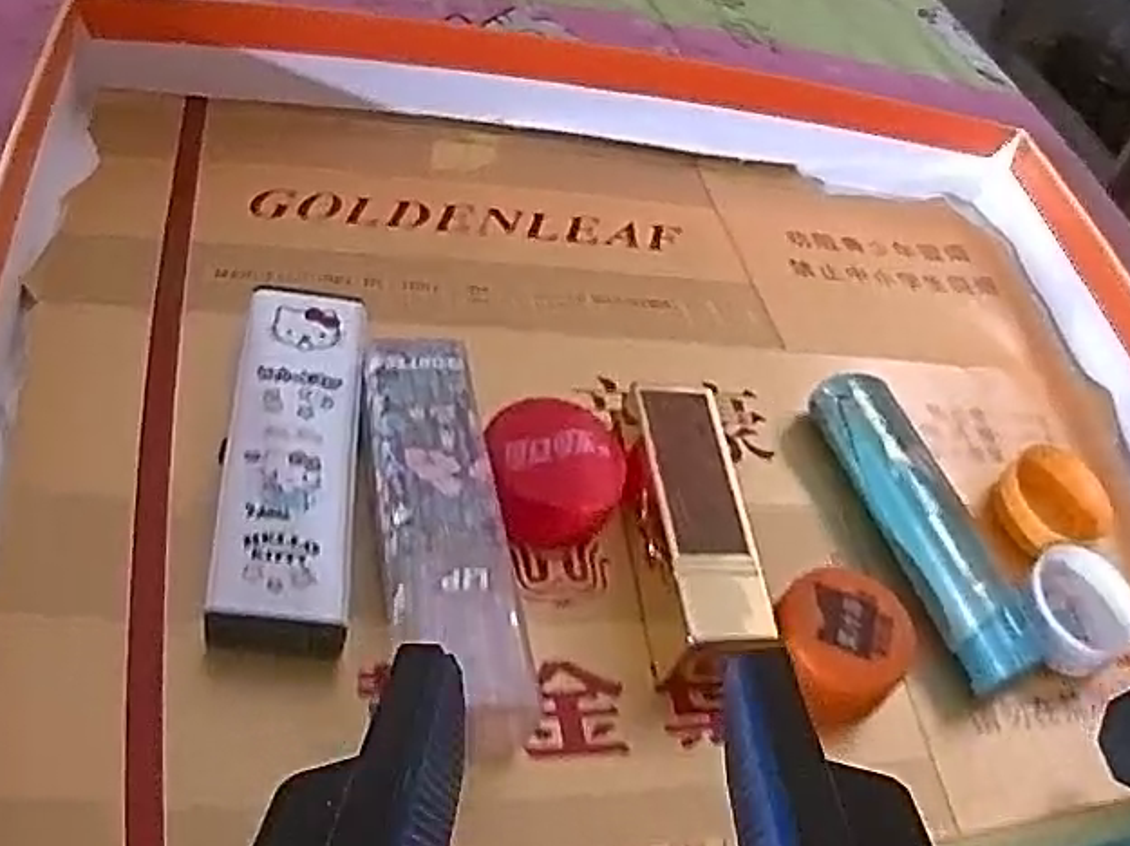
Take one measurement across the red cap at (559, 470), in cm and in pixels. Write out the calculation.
True size ≈ 3.0 cm
Edges: (544, 398), (575, 543)
Size in pixels = √((575 − 544)² + (543 − 398)²) = 148 px
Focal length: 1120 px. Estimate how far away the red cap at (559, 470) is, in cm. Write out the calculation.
Depth = focal length × true size / size in pixels = 1120 × 3.0 / 148 = 22.7 cm
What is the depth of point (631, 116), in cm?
31.9
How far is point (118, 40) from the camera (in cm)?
26.4
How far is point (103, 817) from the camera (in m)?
0.155
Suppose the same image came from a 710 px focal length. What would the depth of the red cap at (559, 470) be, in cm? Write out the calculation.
Depth = focal length × true size / size in pixels = 710 × 3.0 / 148 = 14.4 cm
